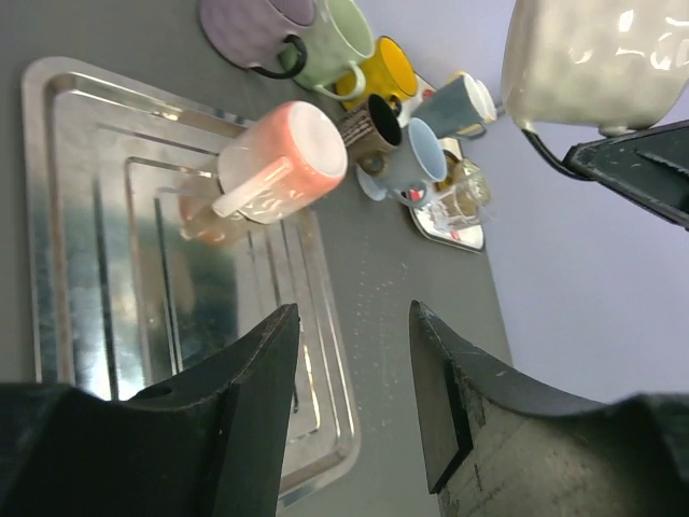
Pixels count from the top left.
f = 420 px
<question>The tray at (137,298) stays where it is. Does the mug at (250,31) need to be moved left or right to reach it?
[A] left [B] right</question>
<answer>[A]</answer>
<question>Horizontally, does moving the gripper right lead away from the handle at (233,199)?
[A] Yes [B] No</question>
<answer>[A]</answer>
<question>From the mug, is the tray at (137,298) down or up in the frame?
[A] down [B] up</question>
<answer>[A]</answer>
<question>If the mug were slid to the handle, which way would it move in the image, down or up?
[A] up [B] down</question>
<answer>[B]</answer>
